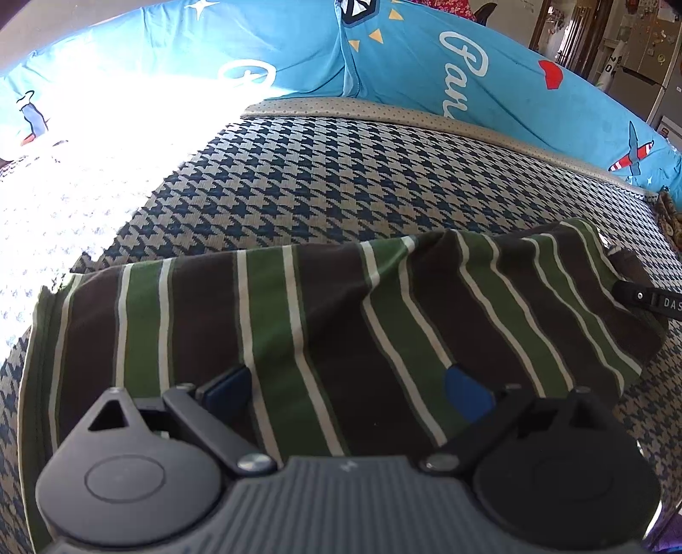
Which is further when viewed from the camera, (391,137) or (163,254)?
(391,137)

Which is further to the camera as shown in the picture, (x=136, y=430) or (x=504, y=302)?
(x=504, y=302)

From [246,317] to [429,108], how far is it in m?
0.377

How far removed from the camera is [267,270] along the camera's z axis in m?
0.184

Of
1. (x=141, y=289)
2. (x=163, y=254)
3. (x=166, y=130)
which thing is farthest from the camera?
(x=166, y=130)

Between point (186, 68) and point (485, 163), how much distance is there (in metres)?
0.398

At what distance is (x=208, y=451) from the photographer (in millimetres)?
64

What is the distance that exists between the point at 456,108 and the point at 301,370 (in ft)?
1.355

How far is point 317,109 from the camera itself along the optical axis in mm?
337

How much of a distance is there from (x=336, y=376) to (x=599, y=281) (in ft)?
0.836

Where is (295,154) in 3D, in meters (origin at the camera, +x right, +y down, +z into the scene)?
(-0.051, -0.133, 0.279)

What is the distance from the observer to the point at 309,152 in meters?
0.283

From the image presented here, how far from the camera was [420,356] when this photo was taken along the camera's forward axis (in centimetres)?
17.0

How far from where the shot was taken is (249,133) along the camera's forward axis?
0.298 metres

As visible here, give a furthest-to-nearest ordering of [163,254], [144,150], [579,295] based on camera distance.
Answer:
[144,150], [579,295], [163,254]

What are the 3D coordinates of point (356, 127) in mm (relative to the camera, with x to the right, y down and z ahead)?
(10, -193, 333)

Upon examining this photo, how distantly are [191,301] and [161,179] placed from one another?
155mm

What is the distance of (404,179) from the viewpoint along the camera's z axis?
0.916 feet

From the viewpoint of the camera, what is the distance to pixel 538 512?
0.041m

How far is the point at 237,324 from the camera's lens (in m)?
0.165

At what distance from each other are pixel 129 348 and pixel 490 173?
1.224 feet

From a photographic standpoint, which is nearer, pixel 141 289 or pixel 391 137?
pixel 141 289

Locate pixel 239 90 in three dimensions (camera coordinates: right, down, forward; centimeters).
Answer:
(-14.0, -26.0, 32.9)
